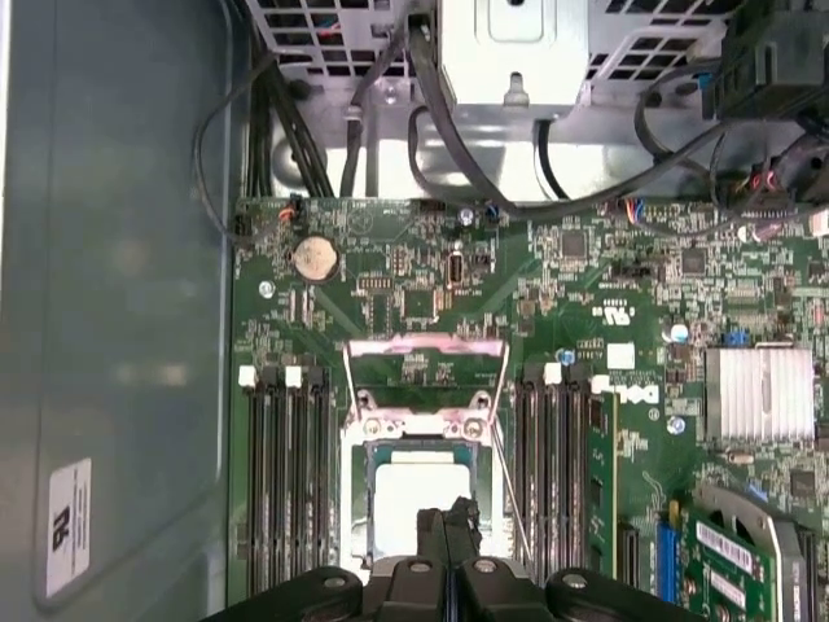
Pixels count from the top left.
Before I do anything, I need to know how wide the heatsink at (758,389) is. My estimate is 4.8 cm.
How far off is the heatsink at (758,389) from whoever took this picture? 23.8 cm from the camera.
